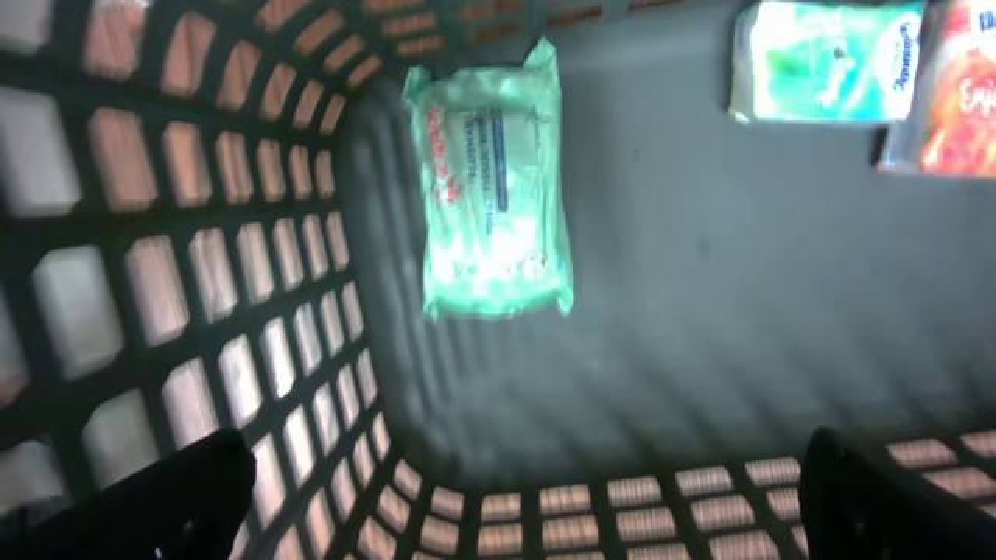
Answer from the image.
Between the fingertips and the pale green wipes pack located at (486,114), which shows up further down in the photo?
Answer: the fingertips
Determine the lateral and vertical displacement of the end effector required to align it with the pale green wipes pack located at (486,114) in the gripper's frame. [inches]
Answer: 0.2 to the left; 1.5 up
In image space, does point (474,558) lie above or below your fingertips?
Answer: below
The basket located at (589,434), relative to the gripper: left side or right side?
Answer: right
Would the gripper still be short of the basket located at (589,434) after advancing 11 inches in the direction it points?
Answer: no
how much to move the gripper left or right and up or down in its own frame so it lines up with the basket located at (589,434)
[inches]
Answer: 2.0 to the right; 5.1 down
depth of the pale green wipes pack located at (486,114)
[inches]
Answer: 9.1
